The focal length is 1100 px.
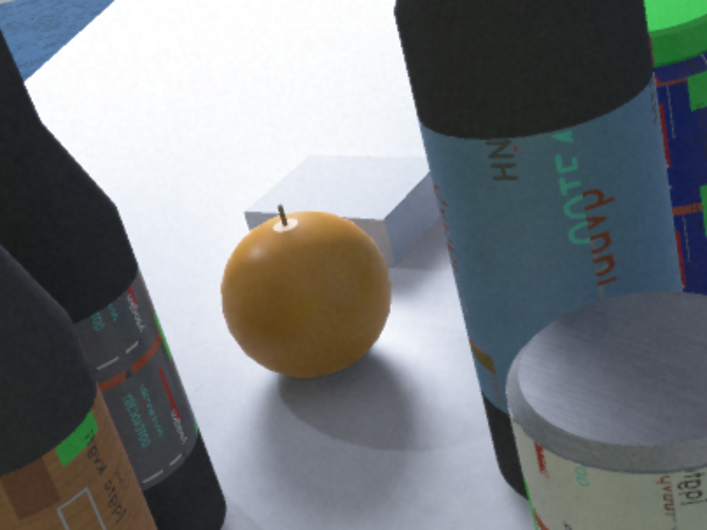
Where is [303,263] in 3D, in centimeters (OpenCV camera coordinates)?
(-2.2, -0.1, 47.6)

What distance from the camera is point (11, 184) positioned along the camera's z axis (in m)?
0.354

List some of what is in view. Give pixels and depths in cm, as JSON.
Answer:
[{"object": "box", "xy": [359, 196], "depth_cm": 60.6}, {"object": "bottle", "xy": [65, 249], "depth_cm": 36.2}]

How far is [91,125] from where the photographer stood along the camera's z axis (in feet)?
3.026

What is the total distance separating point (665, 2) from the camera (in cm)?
45.0

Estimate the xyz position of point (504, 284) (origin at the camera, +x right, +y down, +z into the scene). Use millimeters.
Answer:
(49, 6, 363)

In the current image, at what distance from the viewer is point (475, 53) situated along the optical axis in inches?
12.67

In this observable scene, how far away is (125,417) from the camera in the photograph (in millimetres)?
393

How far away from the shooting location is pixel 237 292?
1.596ft

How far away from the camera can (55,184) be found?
362mm

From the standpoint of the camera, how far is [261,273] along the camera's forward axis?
47.9 centimetres
